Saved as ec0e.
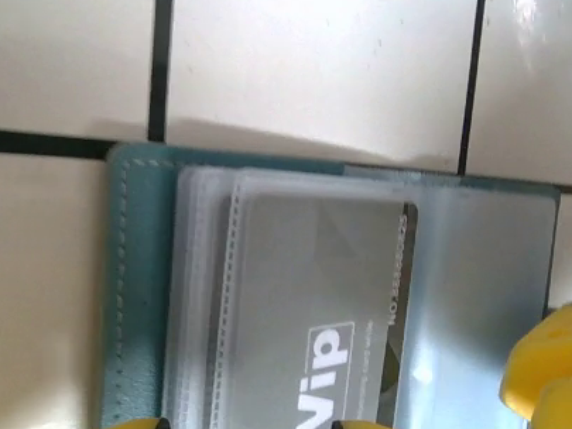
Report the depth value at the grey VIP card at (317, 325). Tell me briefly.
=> 0.123 m, roughly.
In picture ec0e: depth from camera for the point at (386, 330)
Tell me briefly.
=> Estimated at 0.139 m.
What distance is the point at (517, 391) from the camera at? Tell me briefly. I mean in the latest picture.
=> 0.136 m or so.
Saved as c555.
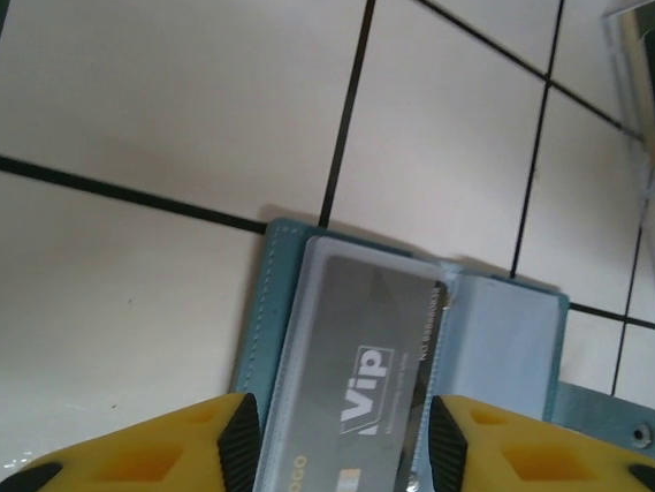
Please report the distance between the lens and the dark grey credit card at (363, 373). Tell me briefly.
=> Around 0.154 m.
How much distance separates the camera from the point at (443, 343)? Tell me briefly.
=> Maybe 0.176 m.
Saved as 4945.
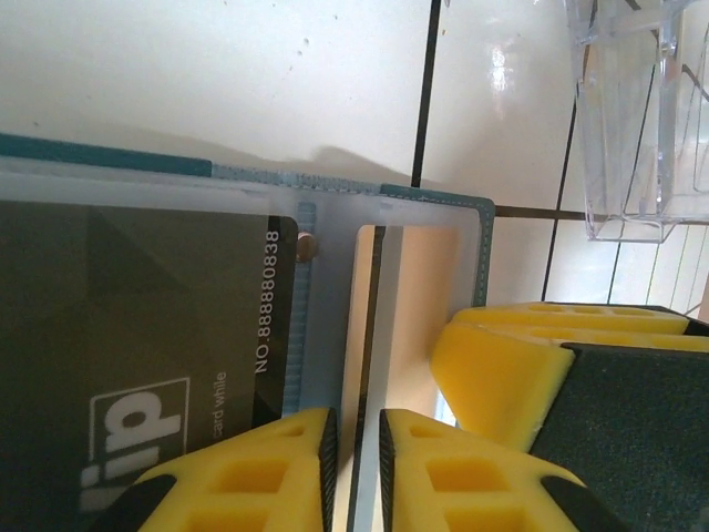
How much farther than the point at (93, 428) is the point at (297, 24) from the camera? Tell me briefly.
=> By about 0.023 m.
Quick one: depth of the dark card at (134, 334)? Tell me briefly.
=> Looks like 0.066 m.
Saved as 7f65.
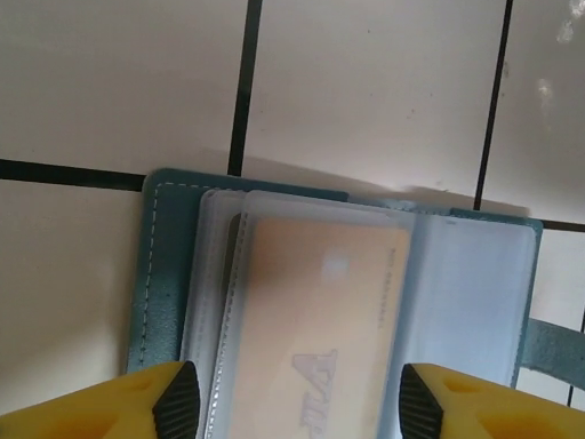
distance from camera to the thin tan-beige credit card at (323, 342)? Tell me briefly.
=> I'd say 0.125 m.
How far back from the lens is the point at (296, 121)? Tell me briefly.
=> The depth is 0.123 m.
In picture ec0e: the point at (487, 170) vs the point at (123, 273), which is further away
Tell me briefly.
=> The point at (487, 170), it's more distant.
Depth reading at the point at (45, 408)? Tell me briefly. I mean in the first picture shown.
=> I'd estimate 0.098 m.
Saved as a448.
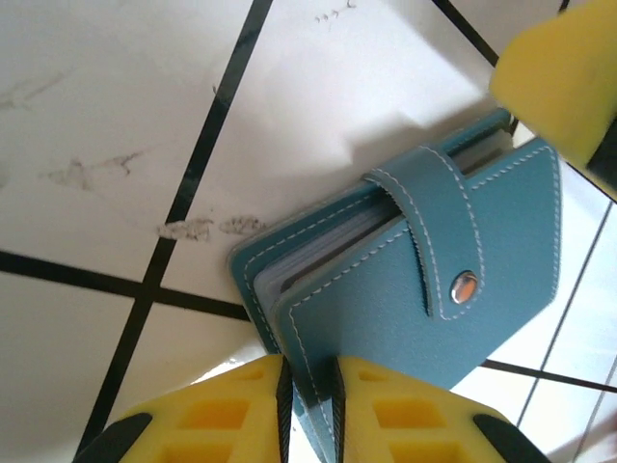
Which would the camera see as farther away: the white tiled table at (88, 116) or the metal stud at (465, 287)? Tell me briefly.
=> The metal stud.
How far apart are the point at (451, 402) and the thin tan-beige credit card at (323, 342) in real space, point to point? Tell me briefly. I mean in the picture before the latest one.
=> My estimate is 0.056 m.
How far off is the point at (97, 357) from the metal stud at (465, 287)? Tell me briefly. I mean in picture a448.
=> 0.095 m
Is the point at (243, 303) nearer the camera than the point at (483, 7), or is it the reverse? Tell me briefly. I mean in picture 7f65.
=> Closer: the point at (243, 303)
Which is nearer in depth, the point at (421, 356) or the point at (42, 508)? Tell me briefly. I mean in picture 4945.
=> the point at (42, 508)
